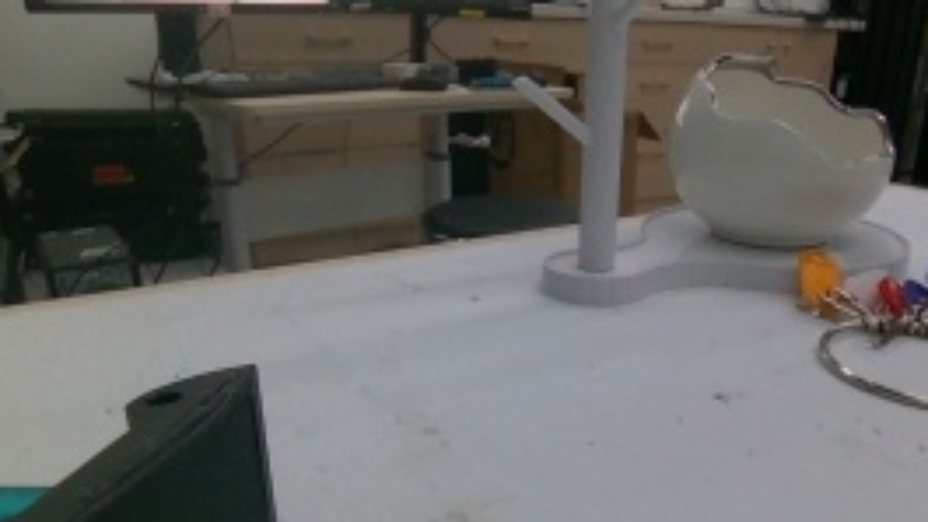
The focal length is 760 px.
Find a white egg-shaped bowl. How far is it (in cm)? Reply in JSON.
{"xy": [782, 155], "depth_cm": 41.2}
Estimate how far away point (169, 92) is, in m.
1.497
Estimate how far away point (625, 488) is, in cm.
23.1
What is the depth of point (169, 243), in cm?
229.0
